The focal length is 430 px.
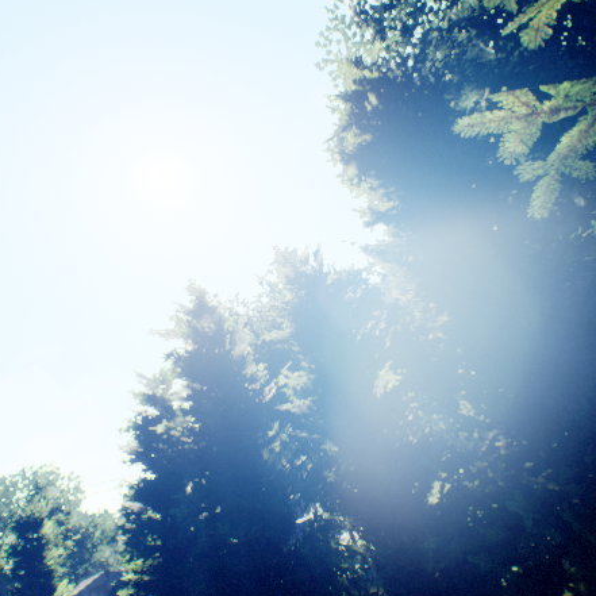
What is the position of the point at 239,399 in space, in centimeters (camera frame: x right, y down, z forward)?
(-197, 339, 1519)

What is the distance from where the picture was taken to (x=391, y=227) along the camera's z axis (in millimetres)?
11539

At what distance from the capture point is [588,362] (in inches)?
351

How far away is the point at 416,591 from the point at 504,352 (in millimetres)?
5918

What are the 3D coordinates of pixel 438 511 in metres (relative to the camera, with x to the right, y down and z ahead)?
(3.73, 5.58, 11.76)

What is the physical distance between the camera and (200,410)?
1486 centimetres

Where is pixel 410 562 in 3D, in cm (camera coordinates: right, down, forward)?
(247, 573, 985)

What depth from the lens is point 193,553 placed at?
1431 cm

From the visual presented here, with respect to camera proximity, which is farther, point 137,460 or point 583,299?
point 137,460

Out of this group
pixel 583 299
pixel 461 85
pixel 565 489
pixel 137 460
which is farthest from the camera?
pixel 137 460

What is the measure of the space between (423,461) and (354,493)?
1995 millimetres

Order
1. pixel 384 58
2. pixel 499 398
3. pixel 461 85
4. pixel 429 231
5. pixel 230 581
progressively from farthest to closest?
pixel 384 58 > pixel 461 85 > pixel 230 581 > pixel 429 231 > pixel 499 398

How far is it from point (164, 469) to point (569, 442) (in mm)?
13950

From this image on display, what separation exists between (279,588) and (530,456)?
876 cm

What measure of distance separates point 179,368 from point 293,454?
19.2m

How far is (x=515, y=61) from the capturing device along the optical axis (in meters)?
15.9

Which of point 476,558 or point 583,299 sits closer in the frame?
point 583,299

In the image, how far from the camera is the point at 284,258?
14645mm

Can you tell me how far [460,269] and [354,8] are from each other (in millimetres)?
15279

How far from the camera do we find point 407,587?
33.0 ft

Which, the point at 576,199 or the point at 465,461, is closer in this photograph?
the point at 465,461

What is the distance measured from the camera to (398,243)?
10.7 m

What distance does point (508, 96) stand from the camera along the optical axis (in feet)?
13.6
